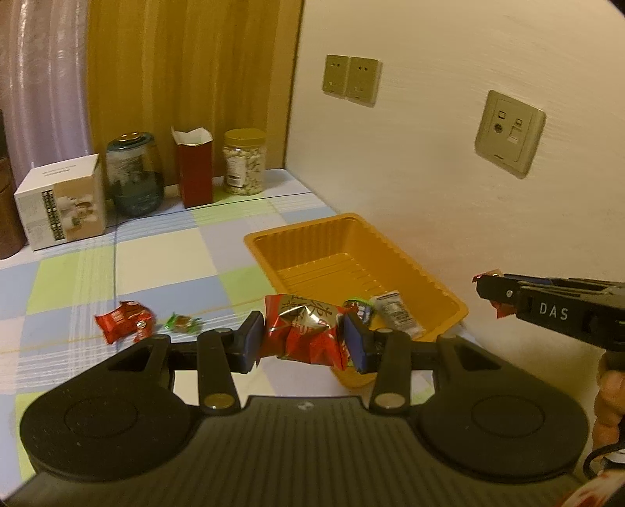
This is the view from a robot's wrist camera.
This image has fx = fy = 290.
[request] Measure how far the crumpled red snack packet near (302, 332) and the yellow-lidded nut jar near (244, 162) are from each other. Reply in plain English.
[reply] Somewhere around 53.9 centimeters.
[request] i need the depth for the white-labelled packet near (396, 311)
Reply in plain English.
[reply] 38.4 centimeters or so.
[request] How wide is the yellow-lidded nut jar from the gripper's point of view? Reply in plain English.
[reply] The yellow-lidded nut jar: about 8.9 centimeters.
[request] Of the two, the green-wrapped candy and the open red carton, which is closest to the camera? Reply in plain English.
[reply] The green-wrapped candy, I think.
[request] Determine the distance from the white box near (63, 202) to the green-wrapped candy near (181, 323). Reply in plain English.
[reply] 35.0 centimeters or so.
